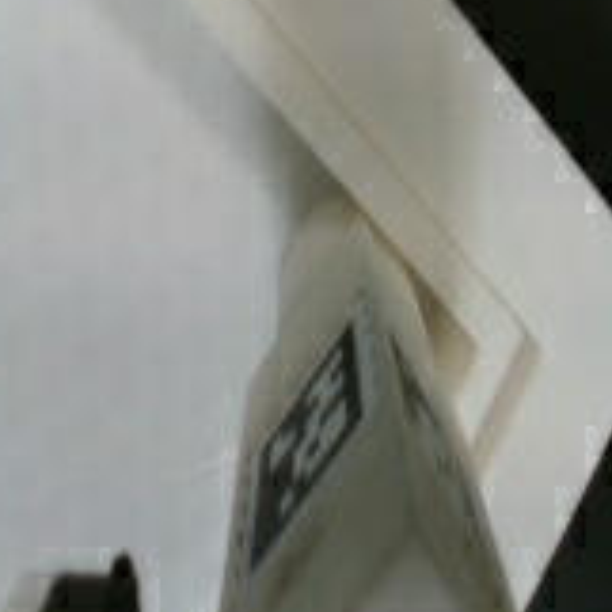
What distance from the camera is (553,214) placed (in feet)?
0.364

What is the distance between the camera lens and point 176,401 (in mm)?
149

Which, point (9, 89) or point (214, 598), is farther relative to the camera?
point (214, 598)

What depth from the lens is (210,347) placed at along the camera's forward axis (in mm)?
146

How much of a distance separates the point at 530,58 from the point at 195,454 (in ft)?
0.314

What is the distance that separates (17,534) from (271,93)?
0.321 ft

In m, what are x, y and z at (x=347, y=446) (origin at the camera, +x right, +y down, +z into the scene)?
(0.005, 0.010, 0.073)

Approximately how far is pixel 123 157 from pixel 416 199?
0.066 meters

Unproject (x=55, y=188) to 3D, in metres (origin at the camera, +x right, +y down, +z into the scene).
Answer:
(-0.056, -0.015, 0.138)

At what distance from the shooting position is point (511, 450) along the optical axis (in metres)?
0.121

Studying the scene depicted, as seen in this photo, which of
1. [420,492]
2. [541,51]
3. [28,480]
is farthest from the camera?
[28,480]

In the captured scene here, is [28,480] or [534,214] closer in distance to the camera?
[534,214]

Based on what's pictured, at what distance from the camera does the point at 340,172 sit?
0.110 m

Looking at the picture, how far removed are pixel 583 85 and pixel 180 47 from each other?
0.091m

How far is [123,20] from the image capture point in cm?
13.0

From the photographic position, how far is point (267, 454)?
0.092 metres

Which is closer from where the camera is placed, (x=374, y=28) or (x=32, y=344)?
(x=374, y=28)

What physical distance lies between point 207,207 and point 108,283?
2.5 centimetres

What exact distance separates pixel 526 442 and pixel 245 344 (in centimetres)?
6.6

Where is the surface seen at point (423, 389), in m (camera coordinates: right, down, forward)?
(0.017, 0.007, 0.087)

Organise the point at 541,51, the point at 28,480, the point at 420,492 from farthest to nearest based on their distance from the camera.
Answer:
the point at 28,480
the point at 541,51
the point at 420,492

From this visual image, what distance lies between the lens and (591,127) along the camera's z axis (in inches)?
5.36

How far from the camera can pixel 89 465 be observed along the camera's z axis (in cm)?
15.2
